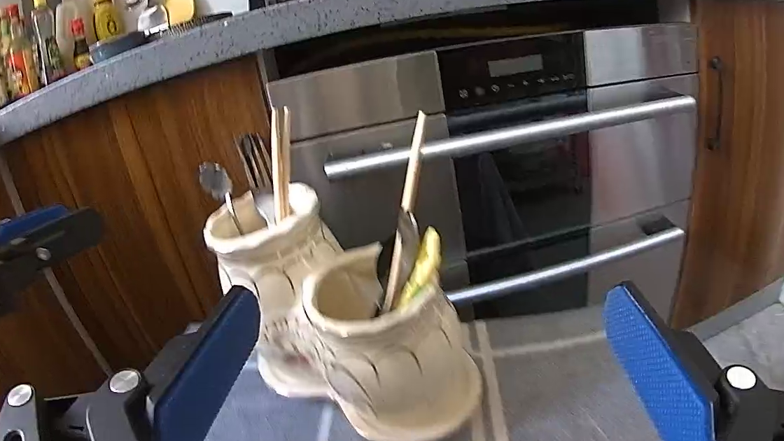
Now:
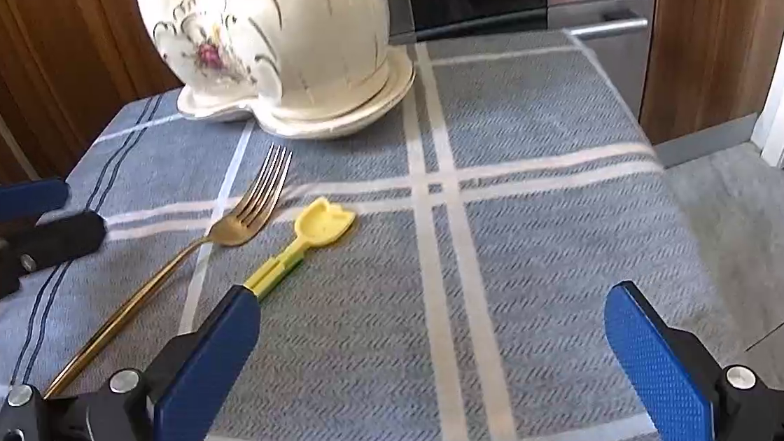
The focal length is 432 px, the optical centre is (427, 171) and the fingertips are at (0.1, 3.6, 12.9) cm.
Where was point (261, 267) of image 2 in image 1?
out of view
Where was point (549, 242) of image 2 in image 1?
out of view
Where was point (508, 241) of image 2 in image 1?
out of view
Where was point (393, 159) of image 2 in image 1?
out of view
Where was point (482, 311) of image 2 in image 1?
out of view
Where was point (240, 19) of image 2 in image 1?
[339, 369]
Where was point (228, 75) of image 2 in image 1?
[316, 375]
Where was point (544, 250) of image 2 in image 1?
out of view
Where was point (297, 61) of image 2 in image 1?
[389, 401]
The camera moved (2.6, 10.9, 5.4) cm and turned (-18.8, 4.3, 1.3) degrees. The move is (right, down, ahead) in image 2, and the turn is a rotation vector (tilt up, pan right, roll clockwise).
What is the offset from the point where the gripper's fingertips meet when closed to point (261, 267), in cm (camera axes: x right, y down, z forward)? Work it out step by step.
Same point in image 1: out of view, so can't triangulate
Estimated depth ≈ 17.4 cm
Right of the camera ≈ -7.2 cm
Down from the camera ≈ 4.2 cm
From the fingertips = (right, down, depth) - fingertips = (-7.2, 4.2, 17.4) - (0.1, 3.6, 12.9) = (-7.3, 0.6, 4.5) cm
Would the fingertips close on that exact spot? no
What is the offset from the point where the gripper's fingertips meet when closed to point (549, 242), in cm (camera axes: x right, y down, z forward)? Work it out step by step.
Same point in image 1: out of view, so can't triangulate
Estimated depth ≈ 17.2 cm
Right of the camera ≈ 5.0 cm
Down from the camera ≈ 2.9 cm
From the fingertips = (right, down, depth) - fingertips = (5.0, 2.9, 17.2) - (0.1, 3.6, 12.9) = (4.9, -0.7, 4.3) cm
Would the fingertips close on that exact spot? no
